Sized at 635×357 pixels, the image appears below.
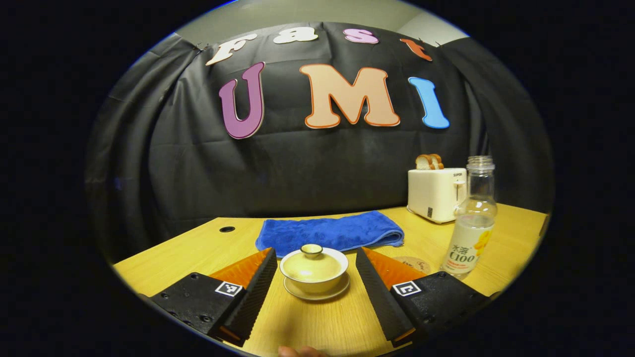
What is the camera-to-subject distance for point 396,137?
0.500 m

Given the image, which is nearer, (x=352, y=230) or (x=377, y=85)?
(x=352, y=230)

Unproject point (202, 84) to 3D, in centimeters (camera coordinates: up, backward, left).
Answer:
(55.3, -47.8, 56.4)

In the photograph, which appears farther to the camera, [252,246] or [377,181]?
[377,181]

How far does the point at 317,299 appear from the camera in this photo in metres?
0.142

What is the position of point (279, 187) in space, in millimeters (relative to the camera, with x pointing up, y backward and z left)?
(-18, -539, 130)

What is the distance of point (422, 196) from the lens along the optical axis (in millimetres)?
393

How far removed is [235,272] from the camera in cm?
8.8

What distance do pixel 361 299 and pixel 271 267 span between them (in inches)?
5.01

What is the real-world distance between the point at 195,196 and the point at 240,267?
2.047 ft

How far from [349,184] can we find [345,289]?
40.9 cm

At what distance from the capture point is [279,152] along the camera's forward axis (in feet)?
1.698

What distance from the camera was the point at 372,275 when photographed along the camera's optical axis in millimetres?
91

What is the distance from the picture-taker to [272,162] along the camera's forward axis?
52.4cm

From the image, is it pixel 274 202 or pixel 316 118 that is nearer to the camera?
pixel 316 118

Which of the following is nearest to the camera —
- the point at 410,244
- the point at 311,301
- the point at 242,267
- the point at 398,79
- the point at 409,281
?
the point at 409,281

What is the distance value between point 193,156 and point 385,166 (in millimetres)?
764

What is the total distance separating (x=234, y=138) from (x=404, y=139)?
0.626 metres

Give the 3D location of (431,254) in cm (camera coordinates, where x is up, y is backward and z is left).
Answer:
(-14.6, -20.2, -20.8)

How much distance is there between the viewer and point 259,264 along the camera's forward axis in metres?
0.108

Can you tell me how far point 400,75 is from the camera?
0.467m

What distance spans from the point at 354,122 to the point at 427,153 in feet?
1.042

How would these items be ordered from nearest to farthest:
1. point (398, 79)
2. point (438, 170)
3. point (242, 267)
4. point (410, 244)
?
point (242, 267)
point (410, 244)
point (438, 170)
point (398, 79)
